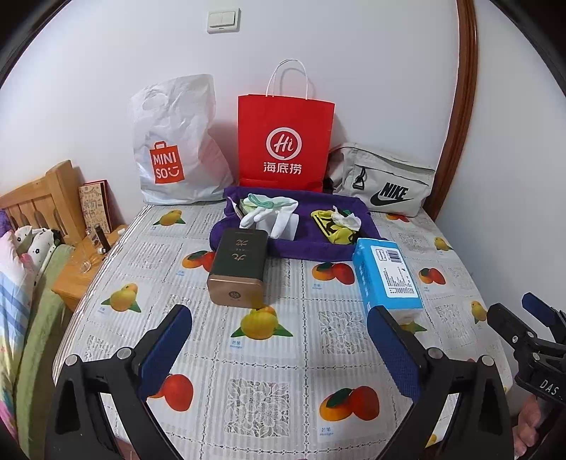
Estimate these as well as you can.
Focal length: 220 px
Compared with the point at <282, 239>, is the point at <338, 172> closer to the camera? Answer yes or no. No
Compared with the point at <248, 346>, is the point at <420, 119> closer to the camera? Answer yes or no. No
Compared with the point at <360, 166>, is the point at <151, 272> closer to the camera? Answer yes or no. Yes
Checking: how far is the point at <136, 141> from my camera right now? Measured from the camera, the point at <136, 141> is 408 mm away.
